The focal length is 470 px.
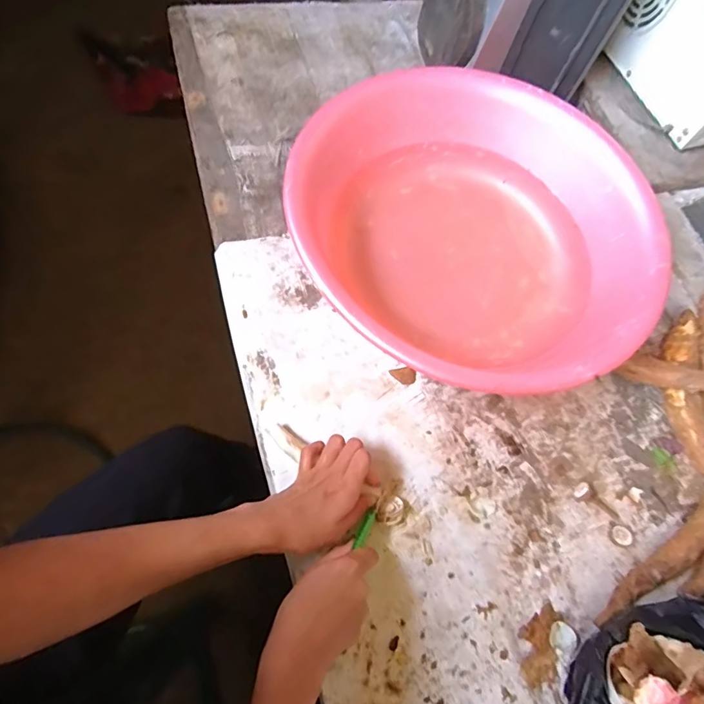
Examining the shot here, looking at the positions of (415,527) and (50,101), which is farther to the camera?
(50,101)

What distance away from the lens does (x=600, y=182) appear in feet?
1.876

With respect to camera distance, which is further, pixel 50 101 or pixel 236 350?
pixel 50 101

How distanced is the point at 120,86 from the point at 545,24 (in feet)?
4.252

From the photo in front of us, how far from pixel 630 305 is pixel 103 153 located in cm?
136.0

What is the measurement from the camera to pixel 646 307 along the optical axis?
475 mm

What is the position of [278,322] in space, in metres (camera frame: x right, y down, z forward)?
(-0.086, -0.035, 0.546)

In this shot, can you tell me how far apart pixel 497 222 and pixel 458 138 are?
0.126 meters

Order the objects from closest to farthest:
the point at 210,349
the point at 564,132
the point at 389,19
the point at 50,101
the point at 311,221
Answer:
the point at 311,221, the point at 564,132, the point at 389,19, the point at 210,349, the point at 50,101

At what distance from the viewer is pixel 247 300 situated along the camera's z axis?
550mm

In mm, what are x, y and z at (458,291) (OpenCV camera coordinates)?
(131, -75, 577)

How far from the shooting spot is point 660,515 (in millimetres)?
514

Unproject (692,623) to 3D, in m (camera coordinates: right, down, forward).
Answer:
(0.300, 0.240, 0.414)

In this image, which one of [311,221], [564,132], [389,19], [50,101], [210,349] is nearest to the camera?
[311,221]

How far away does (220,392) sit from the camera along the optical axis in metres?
1.128

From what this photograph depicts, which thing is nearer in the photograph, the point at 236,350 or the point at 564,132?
the point at 236,350

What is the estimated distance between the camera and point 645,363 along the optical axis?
53.9 cm

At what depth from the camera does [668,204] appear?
681mm

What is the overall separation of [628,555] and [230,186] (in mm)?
633

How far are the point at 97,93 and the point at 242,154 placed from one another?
1080 millimetres

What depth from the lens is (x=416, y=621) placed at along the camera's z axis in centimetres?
43.9

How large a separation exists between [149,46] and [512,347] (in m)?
1.545

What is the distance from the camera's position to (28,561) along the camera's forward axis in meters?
0.282
